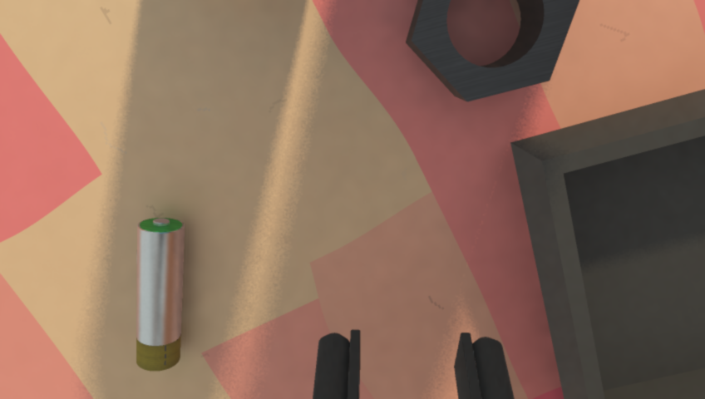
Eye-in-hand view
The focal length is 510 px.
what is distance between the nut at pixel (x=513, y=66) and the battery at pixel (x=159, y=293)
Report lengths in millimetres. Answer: 126
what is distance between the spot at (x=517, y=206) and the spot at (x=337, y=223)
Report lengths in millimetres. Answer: 59
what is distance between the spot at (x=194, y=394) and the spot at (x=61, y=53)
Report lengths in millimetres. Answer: 125
